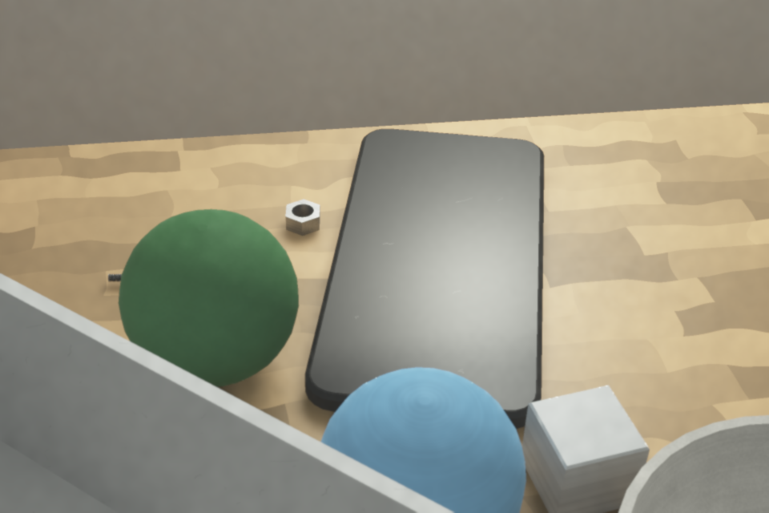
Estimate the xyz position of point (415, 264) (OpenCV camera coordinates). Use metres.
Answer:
(0.011, 0.003, 0.399)

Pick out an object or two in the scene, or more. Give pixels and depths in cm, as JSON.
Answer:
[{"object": "phone", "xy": [436, 268], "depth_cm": 39.7}, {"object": "ball", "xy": [210, 295], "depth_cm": 32.5}]

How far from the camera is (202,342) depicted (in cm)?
32.7

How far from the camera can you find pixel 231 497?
0.27 meters

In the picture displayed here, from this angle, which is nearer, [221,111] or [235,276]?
[235,276]

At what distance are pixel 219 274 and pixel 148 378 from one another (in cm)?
6.6

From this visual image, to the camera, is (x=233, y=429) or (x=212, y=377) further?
(x=212, y=377)

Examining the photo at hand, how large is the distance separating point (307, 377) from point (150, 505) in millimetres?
72

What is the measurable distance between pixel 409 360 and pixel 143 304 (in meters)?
0.09

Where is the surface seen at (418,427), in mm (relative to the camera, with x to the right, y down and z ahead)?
(9, 43, 276)

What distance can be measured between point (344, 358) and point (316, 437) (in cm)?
2.9

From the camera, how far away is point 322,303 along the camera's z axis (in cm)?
38.4

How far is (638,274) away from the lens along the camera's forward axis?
0.41m

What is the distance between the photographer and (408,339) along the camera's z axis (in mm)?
369

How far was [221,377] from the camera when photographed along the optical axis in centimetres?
33.8

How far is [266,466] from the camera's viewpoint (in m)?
0.26

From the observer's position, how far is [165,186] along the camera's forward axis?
0.45m

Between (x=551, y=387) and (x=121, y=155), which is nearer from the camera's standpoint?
(x=551, y=387)
